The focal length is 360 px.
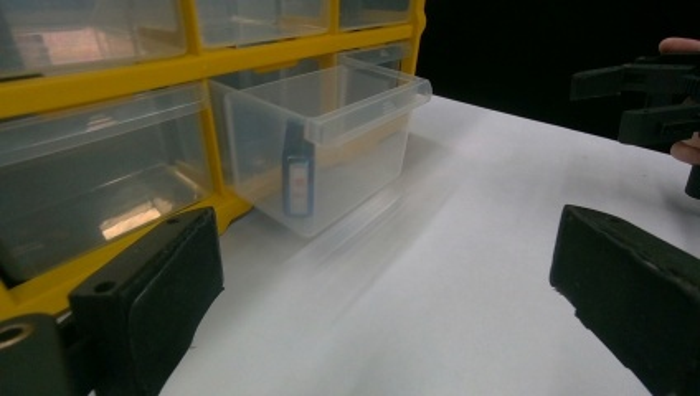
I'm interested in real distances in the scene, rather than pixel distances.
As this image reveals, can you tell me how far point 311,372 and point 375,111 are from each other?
145 mm

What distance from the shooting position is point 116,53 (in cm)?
17.4

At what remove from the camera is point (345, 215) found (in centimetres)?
28.7

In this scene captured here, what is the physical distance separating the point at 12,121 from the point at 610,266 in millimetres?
214

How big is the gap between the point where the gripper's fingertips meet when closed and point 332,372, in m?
0.105

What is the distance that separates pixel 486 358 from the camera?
192mm

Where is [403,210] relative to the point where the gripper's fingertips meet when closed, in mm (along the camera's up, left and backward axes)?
(-3, -35, -185)

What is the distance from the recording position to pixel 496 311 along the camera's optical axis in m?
0.219

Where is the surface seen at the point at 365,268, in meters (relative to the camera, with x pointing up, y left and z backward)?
(-0.047, -0.010, -0.241)

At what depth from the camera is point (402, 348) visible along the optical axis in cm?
19.3

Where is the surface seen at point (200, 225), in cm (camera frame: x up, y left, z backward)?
(-0.6, 3.5, -8.3)

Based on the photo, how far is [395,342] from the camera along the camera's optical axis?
19.6 centimetres

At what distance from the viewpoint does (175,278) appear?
0.233 ft

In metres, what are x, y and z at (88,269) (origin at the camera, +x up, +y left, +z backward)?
(-0.039, 0.142, -0.193)

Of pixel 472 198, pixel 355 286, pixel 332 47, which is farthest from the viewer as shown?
pixel 472 198

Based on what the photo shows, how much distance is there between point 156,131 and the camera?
20.6 cm

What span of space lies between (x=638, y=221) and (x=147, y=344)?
37.3cm

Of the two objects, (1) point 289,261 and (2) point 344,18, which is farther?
(2) point 344,18

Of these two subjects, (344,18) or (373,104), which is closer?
(373,104)

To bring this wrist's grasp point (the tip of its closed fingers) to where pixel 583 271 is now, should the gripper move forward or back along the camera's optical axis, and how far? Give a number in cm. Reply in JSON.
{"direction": "back", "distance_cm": 3.2}

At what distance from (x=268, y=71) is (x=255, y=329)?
0.170m

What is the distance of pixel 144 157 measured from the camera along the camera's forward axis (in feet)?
0.680

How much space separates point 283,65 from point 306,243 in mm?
128

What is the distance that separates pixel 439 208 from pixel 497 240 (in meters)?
0.053

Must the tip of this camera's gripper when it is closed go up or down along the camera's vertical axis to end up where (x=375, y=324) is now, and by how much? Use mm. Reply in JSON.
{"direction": "down", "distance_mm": 65}

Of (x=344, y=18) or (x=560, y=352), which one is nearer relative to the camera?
(x=560, y=352)

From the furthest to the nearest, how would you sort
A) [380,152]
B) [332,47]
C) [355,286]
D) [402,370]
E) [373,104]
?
[332,47]
[380,152]
[355,286]
[373,104]
[402,370]
